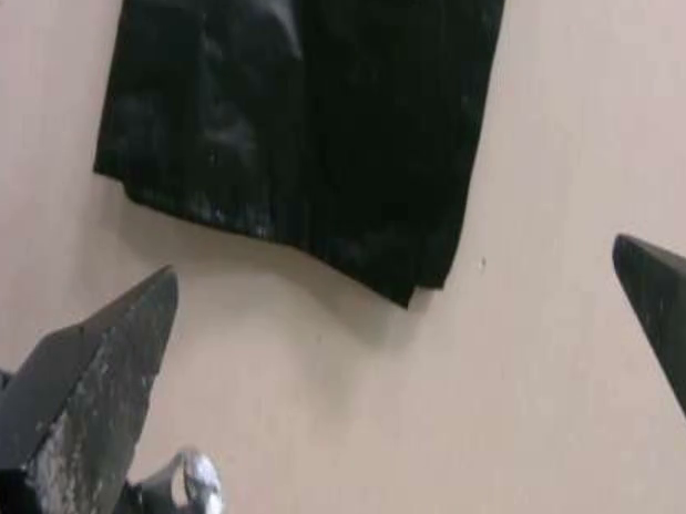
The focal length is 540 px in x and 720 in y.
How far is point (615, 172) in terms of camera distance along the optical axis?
1.507 feet

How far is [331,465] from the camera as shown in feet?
1.84

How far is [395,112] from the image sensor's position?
444mm

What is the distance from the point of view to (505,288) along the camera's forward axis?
1.621ft

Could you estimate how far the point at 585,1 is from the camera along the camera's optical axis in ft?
1.43

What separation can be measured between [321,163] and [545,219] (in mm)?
203

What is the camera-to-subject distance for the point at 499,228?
485mm

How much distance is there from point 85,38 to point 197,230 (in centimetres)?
17.3

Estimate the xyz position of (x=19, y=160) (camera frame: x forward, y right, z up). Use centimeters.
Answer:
(54.5, -32.7, 7.4)

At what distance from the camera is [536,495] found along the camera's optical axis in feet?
1.73

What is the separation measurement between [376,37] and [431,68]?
0.05 m

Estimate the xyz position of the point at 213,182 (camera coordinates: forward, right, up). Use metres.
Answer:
(0.469, -0.112, 0.049)

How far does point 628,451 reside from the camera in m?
0.50

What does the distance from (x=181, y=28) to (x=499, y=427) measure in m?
0.40

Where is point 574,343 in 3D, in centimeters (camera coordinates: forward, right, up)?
(49.3, 21.3, -6.0)

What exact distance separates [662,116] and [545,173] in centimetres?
10.1

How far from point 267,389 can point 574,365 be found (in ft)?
0.97

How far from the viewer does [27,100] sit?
532mm
